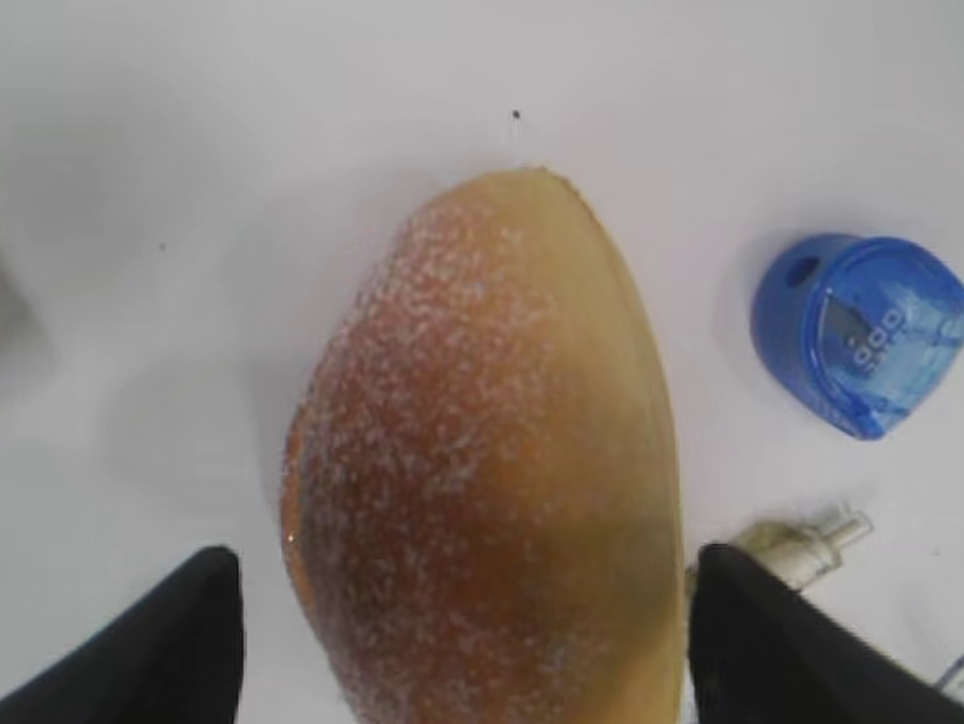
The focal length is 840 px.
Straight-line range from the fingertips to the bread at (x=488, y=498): 2.4 centimetres.
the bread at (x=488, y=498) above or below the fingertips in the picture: Above.
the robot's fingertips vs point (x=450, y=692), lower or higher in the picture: Higher.
